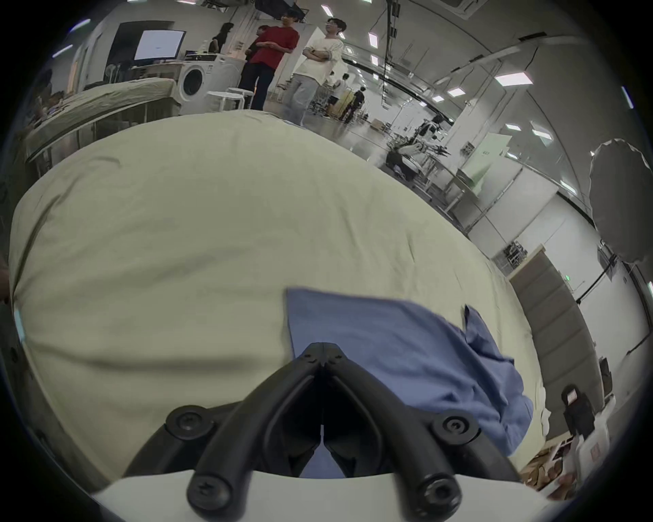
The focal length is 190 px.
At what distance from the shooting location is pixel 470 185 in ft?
8.995

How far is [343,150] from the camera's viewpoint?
0.782m

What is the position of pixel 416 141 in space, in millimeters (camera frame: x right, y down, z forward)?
(1776, -2366, 3057)

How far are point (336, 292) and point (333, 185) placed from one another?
31.0cm

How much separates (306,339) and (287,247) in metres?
0.124

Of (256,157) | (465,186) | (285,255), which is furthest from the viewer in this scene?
(465,186)

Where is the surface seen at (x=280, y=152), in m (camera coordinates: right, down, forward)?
(-0.126, -0.302, 0.467)

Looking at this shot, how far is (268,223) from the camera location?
0.267m

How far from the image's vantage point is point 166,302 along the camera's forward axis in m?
0.136

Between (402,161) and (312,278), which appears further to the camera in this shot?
(402,161)

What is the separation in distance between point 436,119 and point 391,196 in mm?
3825

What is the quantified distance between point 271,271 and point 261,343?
0.085 metres

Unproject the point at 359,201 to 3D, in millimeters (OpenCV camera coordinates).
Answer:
(81, -148, 456)

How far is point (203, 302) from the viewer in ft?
0.511

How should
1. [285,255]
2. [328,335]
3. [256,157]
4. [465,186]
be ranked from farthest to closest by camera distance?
1. [465,186]
2. [256,157]
3. [285,255]
4. [328,335]

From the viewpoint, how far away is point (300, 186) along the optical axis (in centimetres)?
38.1

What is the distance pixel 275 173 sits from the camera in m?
0.372

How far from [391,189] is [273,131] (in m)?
0.502

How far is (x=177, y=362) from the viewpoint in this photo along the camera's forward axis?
11.1 cm

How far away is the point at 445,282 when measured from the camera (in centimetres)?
40.2

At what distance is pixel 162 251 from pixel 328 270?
0.680ft

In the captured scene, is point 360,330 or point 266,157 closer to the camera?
point 360,330

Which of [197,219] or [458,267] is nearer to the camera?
[197,219]
